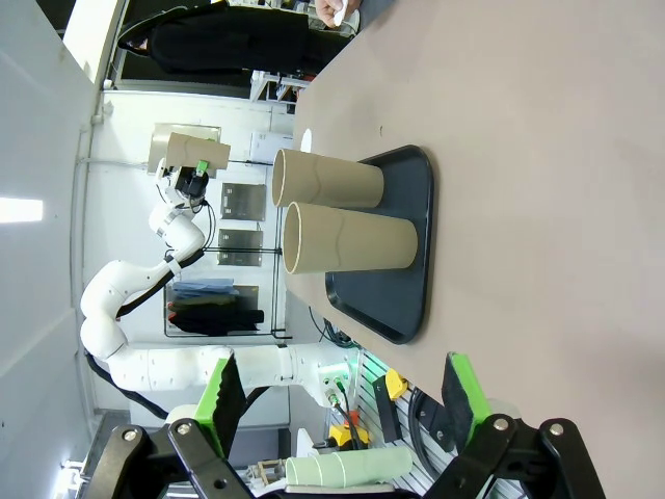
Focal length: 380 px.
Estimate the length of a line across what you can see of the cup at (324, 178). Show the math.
True span ≈ 16.4 cm
Endpoints: (273, 178), (382, 179)
Apparent span = √((382 - 273)² + (179 - 178)²) = 109 px
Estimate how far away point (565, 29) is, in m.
0.245
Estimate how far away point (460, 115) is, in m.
0.395
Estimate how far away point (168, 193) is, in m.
0.990
